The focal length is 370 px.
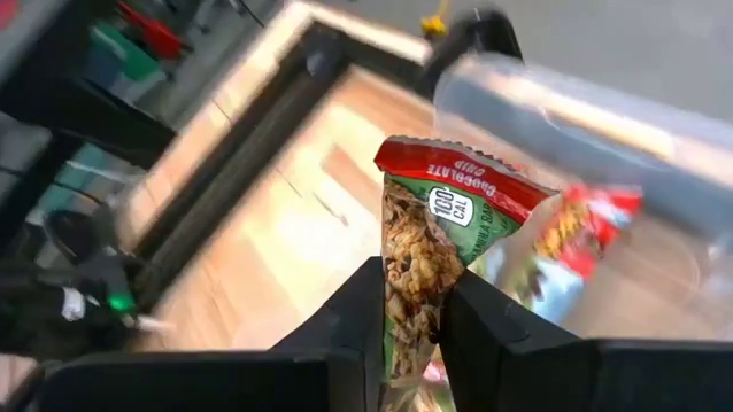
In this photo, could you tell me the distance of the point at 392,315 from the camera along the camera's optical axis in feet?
0.281

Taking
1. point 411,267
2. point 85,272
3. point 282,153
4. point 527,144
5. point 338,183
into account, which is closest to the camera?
point 411,267

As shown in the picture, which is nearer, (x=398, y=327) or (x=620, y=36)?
(x=398, y=327)

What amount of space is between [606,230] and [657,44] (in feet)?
4.036

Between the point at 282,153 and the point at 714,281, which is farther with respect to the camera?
the point at 282,153

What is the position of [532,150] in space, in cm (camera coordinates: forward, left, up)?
(21.8, -9.9, 3.3)

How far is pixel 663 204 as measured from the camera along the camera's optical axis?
6.63 inches

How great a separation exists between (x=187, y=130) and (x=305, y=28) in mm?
206

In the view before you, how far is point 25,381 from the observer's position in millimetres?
399

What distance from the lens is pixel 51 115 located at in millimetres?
586

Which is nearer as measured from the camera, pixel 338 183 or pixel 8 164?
pixel 338 183

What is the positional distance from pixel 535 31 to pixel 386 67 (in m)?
1.242

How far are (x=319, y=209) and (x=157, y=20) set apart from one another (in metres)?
3.556

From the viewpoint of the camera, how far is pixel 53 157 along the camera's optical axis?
1.986 ft

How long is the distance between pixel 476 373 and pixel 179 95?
300.7cm

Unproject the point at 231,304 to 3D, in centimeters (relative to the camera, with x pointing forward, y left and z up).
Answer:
(31.3, 11.3, -8.3)

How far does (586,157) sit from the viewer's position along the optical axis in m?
0.181

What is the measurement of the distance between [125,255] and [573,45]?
134.4 centimetres

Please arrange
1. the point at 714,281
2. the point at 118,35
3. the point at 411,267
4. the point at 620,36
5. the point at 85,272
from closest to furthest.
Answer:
the point at 411,267 < the point at 714,281 < the point at 85,272 < the point at 620,36 < the point at 118,35

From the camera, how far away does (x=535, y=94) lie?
169 mm

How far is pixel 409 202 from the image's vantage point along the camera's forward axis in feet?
0.295

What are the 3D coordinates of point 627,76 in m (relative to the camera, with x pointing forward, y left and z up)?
(1.057, -0.760, 0.377)

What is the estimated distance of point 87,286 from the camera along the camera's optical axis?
37.0 centimetres
